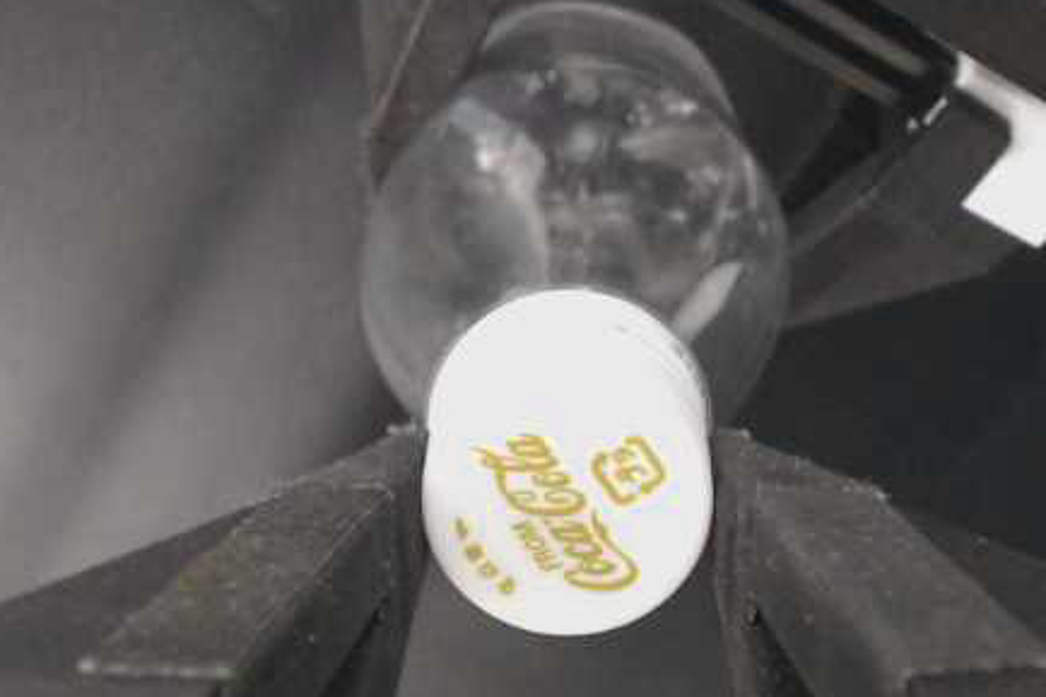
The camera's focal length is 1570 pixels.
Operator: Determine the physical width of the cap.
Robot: About 2.7 centimetres.
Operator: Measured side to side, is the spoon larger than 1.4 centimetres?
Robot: I can't find the spoon in this picture.
